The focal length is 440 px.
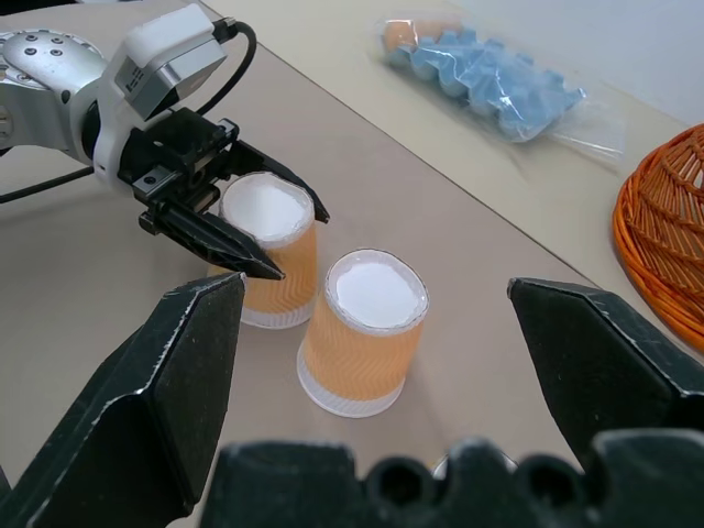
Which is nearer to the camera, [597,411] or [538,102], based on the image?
[597,411]

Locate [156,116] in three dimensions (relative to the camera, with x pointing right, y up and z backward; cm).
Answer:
(-10.8, 8.3, -24.5)

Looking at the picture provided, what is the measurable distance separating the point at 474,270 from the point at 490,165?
15.4 centimetres

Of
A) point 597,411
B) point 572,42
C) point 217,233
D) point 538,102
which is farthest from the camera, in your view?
point 572,42

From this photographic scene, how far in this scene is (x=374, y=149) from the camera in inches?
17.28

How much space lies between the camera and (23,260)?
281 mm

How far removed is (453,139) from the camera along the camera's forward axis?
0.47 metres

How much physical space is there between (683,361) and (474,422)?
221 millimetres

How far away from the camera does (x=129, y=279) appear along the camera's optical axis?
11.16 inches

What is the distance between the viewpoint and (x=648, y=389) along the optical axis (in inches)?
2.43

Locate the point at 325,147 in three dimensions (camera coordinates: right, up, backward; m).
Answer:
(-0.022, 0.112, -0.426)

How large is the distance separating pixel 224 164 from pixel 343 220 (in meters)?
0.12

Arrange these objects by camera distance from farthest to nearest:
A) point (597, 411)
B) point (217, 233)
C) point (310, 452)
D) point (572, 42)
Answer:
1. point (572, 42)
2. point (217, 233)
3. point (597, 411)
4. point (310, 452)

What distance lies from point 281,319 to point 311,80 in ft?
1.11

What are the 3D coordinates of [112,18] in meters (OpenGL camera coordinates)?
(-0.292, 0.304, -0.535)

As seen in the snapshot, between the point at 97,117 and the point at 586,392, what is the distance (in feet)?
0.89

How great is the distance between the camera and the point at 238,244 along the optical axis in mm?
234

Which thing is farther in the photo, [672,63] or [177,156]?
[672,63]

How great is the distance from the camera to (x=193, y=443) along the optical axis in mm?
68

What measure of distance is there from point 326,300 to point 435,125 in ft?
1.09

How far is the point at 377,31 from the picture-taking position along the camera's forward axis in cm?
63.1

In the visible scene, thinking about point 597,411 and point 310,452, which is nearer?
point 310,452

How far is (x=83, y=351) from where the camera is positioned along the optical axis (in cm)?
25.1
